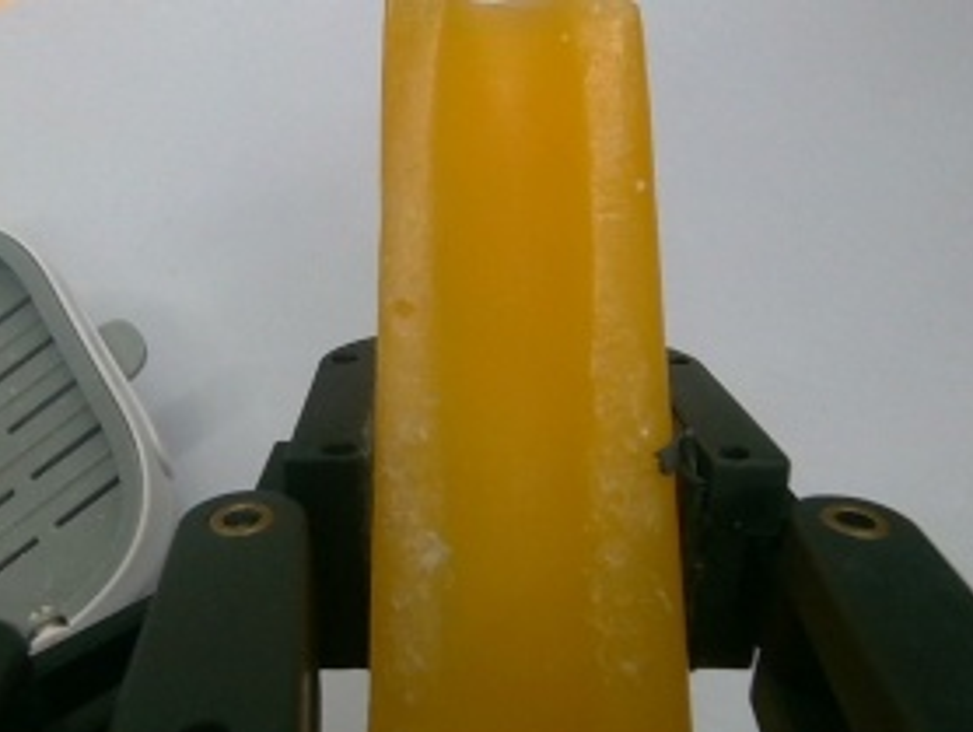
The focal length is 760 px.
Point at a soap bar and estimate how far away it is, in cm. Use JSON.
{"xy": [530, 726], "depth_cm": 7.4}
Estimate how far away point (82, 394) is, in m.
0.214
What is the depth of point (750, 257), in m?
0.292
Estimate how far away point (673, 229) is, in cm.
29.5
